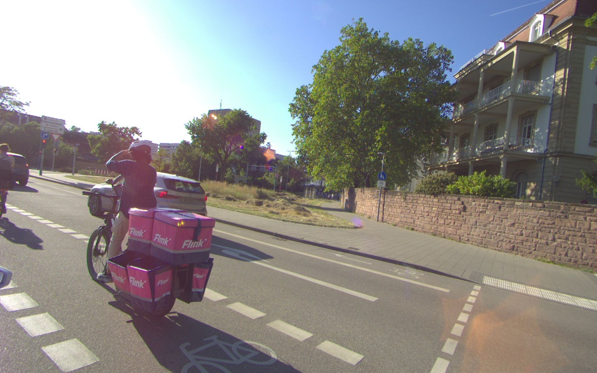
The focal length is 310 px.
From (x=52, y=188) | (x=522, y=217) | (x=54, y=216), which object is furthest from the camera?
(x=52, y=188)

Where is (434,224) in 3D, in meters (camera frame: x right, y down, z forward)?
(7.28, 1.53, 16.57)

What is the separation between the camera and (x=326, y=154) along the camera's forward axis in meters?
29.1

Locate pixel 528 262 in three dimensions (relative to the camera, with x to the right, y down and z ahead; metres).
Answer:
(8.45, 2.41, 11.36)

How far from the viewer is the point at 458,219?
598 inches

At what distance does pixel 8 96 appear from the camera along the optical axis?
68883 millimetres

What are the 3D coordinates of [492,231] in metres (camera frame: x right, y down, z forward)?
(8.64, 1.58, 13.75)

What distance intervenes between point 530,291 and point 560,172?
20165 mm

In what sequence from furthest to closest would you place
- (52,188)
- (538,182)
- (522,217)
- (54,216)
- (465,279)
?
(538,182), (52,188), (522,217), (54,216), (465,279)

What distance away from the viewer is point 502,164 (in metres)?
23.8

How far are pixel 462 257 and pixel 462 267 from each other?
5.83 feet

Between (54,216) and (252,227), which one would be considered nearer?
(54,216)

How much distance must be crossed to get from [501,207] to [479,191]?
1245mm

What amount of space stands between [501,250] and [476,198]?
251 centimetres

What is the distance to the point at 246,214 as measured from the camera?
52.5ft

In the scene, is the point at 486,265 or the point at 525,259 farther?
the point at 525,259

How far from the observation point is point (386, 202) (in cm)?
2104

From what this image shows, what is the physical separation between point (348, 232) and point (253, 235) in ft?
15.1

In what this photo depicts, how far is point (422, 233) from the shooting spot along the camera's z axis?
54.8 ft

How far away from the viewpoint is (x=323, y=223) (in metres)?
15.4

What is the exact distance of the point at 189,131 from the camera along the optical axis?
4132cm

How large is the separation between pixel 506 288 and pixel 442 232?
9.03 m
